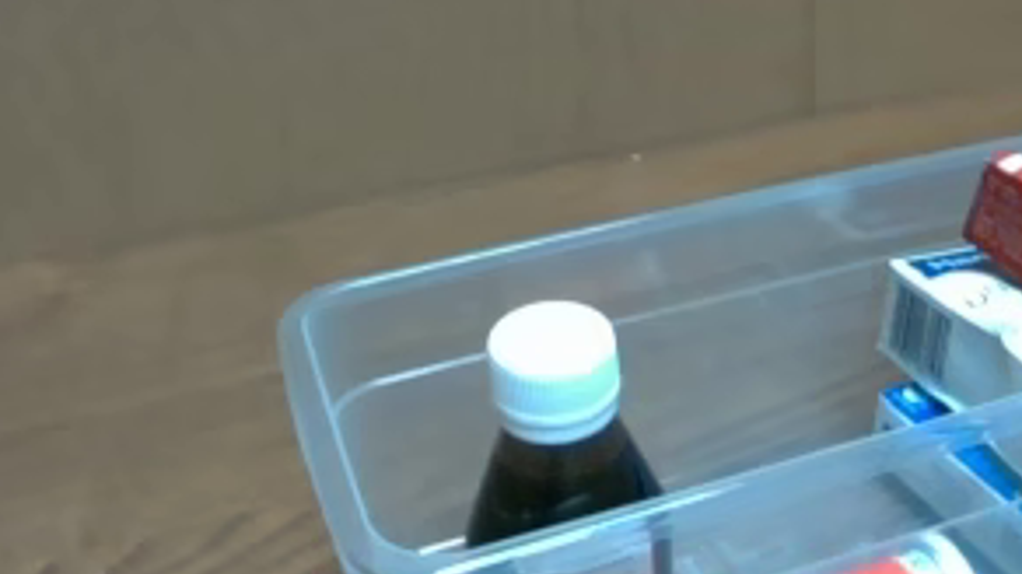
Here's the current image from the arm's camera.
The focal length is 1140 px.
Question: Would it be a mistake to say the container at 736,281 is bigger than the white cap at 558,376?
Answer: No

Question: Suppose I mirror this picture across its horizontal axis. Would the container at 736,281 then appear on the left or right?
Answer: Right

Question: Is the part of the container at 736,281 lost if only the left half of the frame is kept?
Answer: Yes

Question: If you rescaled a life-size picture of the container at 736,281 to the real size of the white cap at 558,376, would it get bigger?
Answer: No

